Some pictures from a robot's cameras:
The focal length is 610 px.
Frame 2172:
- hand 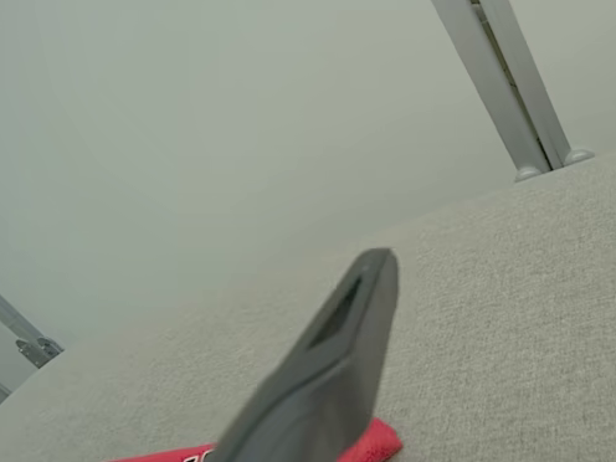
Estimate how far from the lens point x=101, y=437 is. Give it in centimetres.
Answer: 47.7 centimeters or so.
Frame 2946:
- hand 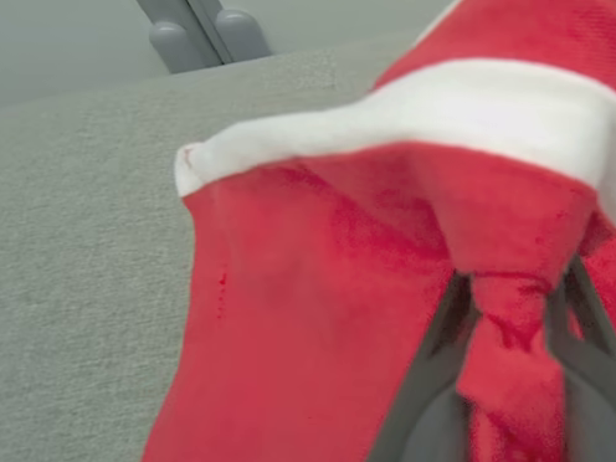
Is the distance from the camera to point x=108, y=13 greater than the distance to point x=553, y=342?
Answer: yes
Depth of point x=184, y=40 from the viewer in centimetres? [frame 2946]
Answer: 69.4 centimeters from the camera.
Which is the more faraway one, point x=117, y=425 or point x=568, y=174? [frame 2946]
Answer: The farther one is point x=117, y=425.
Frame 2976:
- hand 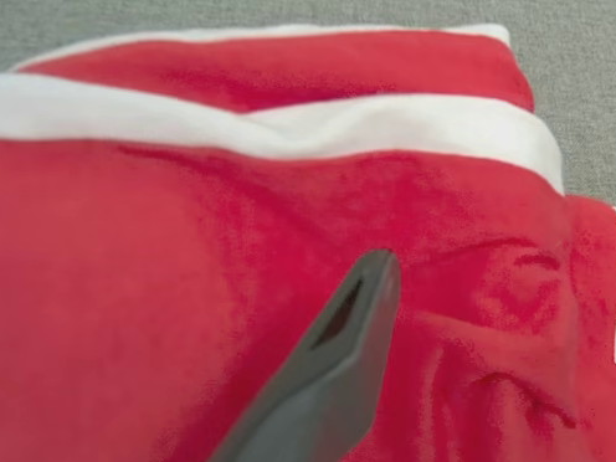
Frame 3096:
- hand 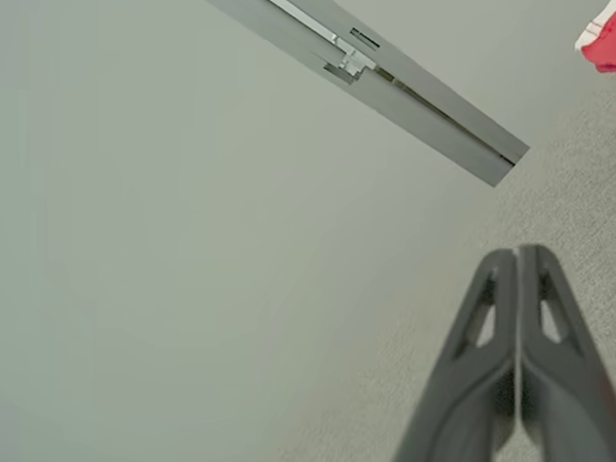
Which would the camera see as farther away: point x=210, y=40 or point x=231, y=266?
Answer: It's point x=231, y=266.
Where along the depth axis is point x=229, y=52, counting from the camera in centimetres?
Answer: Point x=229, y=52 sits about 76.0 centimeters away.
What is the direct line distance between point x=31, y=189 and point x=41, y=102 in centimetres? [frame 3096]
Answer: It comes to 13.1 centimeters.
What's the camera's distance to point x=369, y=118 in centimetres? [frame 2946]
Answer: Roughly 9.8 centimeters.
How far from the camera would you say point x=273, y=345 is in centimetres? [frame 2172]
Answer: It's 43.5 centimeters away.
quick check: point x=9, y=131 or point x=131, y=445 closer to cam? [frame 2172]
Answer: Point x=131, y=445 sits closer.
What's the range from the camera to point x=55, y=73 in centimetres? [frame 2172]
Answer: Its depth is about 94.6 centimeters.
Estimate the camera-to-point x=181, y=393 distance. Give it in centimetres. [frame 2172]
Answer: 45.7 centimeters, roughly.
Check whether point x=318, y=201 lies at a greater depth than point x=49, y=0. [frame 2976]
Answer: no
